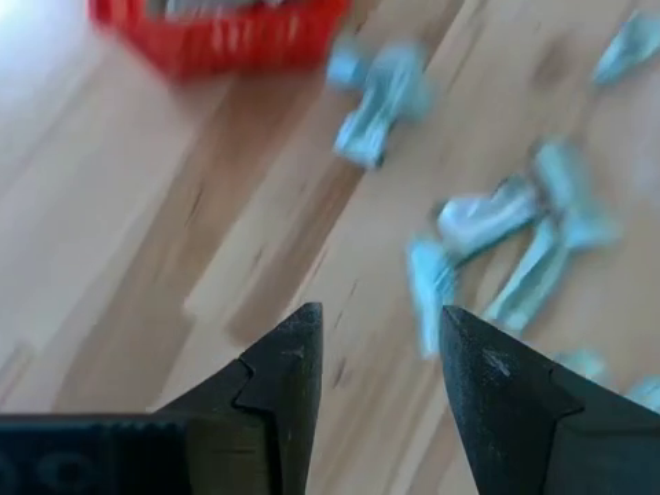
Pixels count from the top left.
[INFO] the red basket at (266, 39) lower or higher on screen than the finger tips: higher
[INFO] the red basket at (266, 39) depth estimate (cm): 21.6
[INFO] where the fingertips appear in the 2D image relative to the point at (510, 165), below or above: below
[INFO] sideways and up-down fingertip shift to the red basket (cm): left: 5.0; up: 7.9
